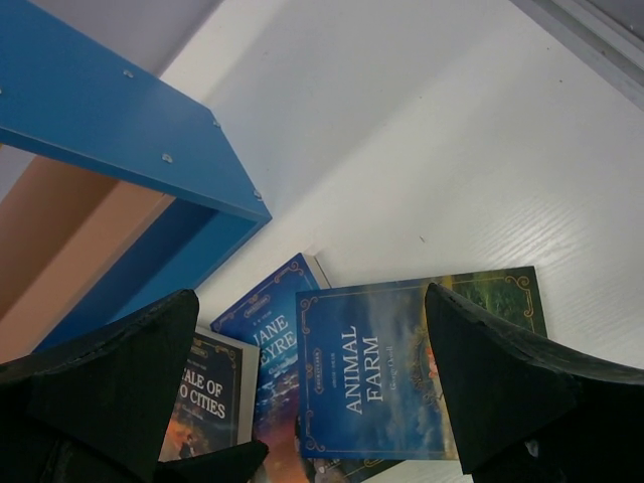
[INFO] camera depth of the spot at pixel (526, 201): 321 millimetres
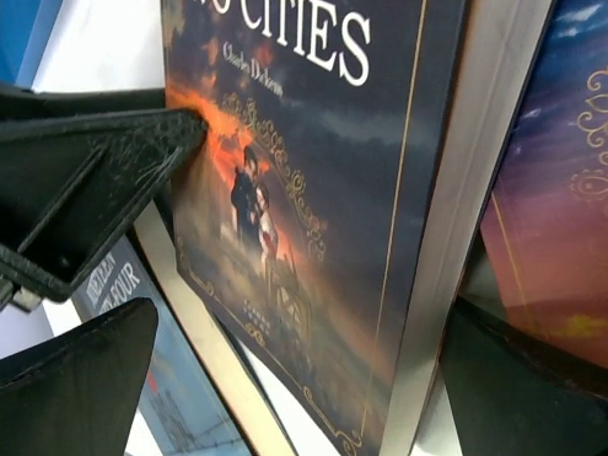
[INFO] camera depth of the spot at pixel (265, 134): 144 millimetres
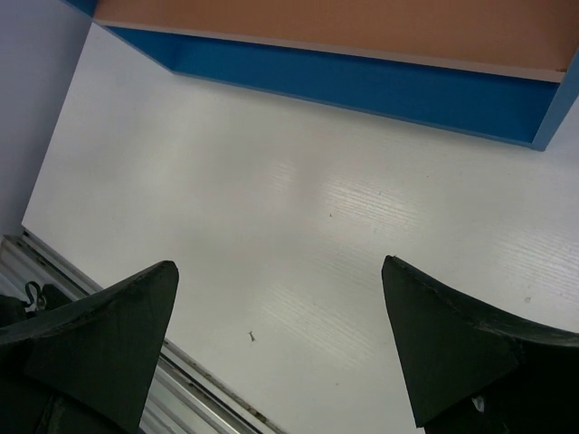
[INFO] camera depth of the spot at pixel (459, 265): 334 millimetres
